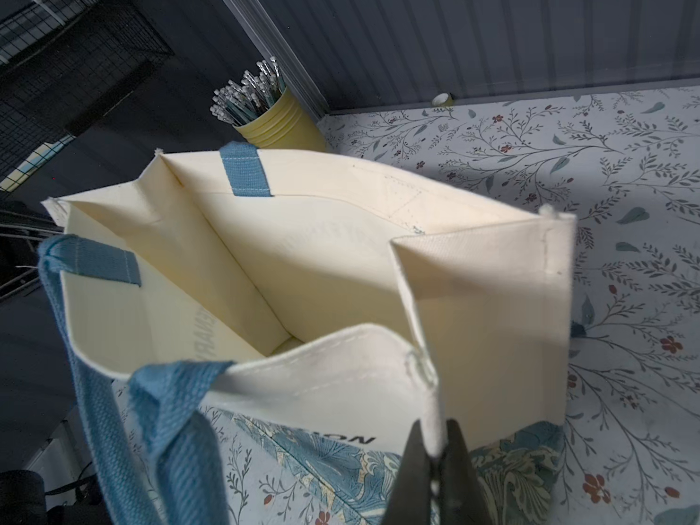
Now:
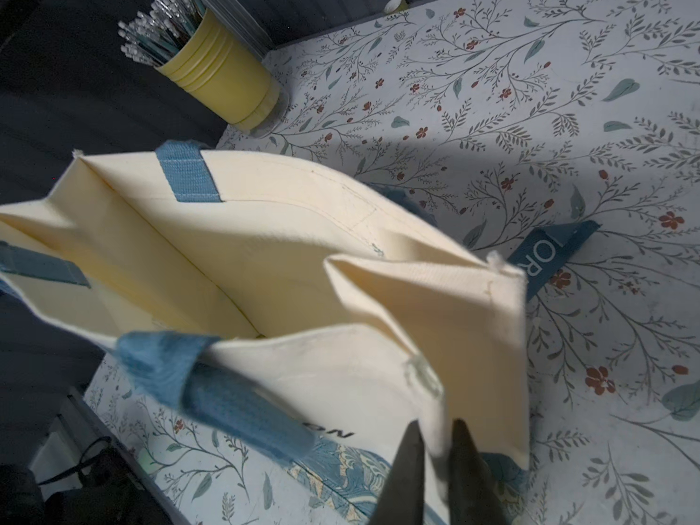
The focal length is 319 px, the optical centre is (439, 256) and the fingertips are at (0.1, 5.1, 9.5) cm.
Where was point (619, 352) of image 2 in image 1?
[617, 463]
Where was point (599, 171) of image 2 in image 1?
[609, 285]
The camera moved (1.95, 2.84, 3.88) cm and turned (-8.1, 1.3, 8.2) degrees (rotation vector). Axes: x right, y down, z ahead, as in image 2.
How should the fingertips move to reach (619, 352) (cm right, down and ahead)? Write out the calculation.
In image 1: (617, 463)
Lens distortion: small, but non-square pixels can throw off triangulation
Depth by eye ~ 22.9 cm
Right of the camera ~ 13.0 cm
Down from the camera ~ 6.5 cm
From the fingertips = (right, down, depth) - fingertips = (13.0, 6.5, 22.9) - (0.1, 5.1, 9.5) = (12.9, 1.4, 13.4) cm
Would closing now pinch that exact spot? no
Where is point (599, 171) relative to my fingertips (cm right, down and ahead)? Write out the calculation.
In image 1: (609, 285)
Lens distortion: small, but non-square pixels can throw off triangulation
Depth by eye ~ 28.2 cm
Right of the camera ~ 14.3 cm
Down from the camera ~ -7.0 cm
From the fingertips = (right, down, depth) - fingertips = (14.3, -7.0, 28.2) - (0.1, 5.1, 9.5) = (14.2, -12.1, 18.7) cm
Would closing now pinch that exact spot? no
